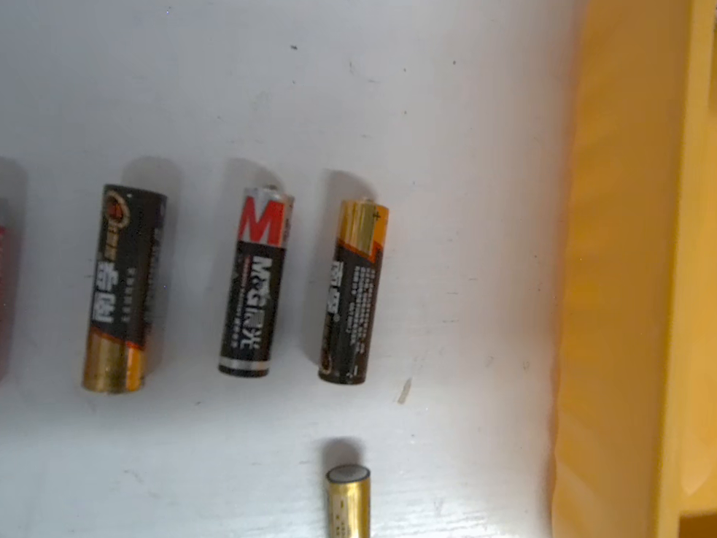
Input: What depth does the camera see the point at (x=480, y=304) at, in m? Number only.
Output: 0.156
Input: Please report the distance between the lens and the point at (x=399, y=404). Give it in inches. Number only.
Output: 6.0
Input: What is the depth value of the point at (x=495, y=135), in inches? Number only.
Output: 6.1
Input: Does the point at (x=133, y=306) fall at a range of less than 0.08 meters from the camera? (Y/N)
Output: N.
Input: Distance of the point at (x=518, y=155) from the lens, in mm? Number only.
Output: 157
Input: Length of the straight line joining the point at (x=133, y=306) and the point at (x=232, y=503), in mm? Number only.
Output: 60
